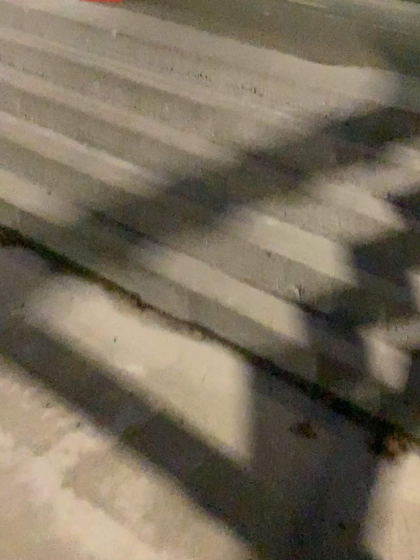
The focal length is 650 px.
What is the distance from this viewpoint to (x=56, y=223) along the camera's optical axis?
3.12 m

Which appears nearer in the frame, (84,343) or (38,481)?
(38,481)

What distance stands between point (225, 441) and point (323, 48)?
335 centimetres

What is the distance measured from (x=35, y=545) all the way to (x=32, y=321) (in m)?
0.99

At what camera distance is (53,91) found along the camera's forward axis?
12.0ft

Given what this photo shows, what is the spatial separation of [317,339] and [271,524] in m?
0.75

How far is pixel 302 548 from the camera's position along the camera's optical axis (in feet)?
5.82

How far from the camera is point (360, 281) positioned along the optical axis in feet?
8.19

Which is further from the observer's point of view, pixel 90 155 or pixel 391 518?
pixel 90 155

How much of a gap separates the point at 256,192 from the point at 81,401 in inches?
49.4

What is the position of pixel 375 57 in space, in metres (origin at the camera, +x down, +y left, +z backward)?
(-1.60, -1.20, -4.57)

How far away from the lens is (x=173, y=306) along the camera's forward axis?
2642mm

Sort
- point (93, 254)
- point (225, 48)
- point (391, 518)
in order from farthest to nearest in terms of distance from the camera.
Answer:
point (225, 48) → point (93, 254) → point (391, 518)

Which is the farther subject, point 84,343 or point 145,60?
point 145,60

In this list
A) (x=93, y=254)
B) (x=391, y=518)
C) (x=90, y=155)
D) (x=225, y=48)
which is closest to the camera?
(x=391, y=518)

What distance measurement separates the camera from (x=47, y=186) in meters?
3.26

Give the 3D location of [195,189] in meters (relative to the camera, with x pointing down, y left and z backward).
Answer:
(-0.42, 0.07, -3.03)

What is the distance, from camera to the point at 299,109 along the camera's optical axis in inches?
126

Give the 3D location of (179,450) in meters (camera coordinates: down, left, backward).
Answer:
(0.52, 0.09, -2.03)

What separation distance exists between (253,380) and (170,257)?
67 centimetres

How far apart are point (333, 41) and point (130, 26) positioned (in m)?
1.55

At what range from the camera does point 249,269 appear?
2.66m

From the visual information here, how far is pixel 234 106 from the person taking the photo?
3275mm
